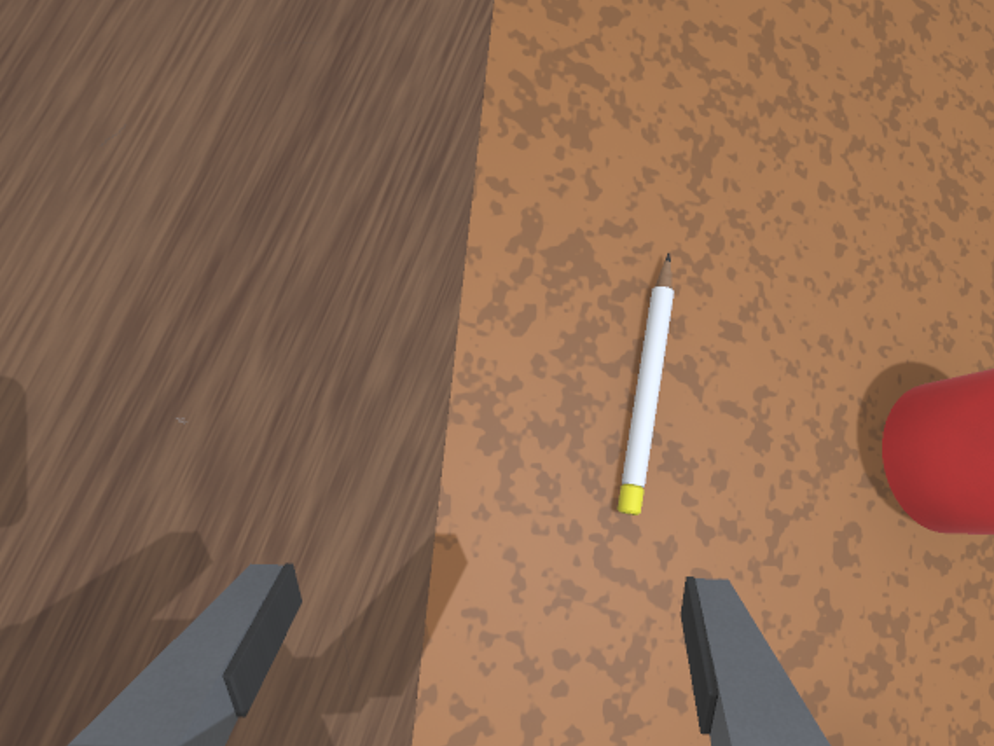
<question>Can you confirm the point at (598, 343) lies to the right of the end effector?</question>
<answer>yes</answer>
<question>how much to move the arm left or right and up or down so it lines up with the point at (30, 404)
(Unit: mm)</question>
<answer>left 149 and up 6</answer>
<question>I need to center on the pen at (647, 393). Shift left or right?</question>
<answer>right</answer>
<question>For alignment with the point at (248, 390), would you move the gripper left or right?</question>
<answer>left</answer>
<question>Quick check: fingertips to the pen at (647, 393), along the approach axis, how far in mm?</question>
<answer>127</answer>
